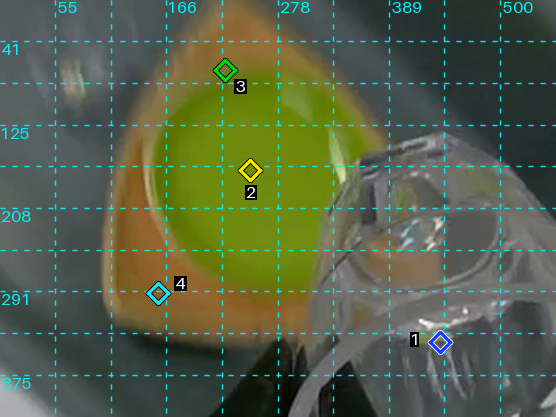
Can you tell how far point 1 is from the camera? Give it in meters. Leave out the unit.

0.177

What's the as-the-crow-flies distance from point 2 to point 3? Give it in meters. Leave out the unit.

0.066

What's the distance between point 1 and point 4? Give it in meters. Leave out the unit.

0.313

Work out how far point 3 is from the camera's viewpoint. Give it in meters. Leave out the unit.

0.527

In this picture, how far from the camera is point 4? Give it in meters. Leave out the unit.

0.471

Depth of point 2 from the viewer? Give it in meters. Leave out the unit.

0.528

